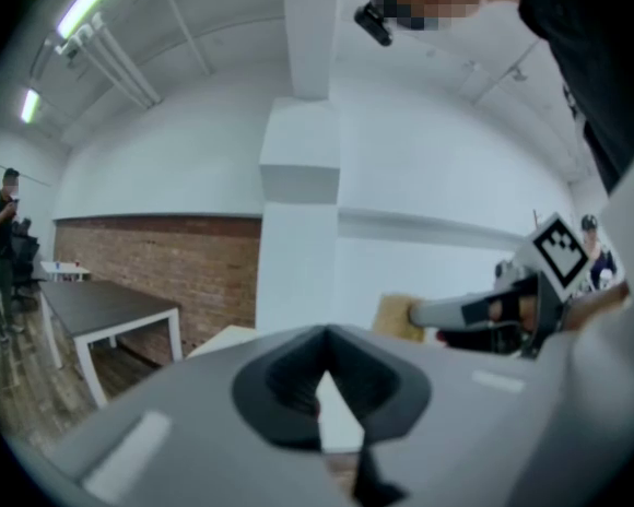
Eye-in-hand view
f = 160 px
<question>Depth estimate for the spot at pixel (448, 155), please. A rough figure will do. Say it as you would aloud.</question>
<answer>Ninety-two centimetres</answer>
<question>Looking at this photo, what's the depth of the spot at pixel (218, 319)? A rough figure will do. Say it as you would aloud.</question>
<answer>One hundred two centimetres</answer>
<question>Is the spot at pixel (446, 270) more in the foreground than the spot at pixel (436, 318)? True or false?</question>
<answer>False</answer>
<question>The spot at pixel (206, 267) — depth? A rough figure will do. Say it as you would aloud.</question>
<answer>One hundred three centimetres</answer>
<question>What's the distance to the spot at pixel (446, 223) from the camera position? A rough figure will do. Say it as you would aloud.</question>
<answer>Ninety-five centimetres</answer>
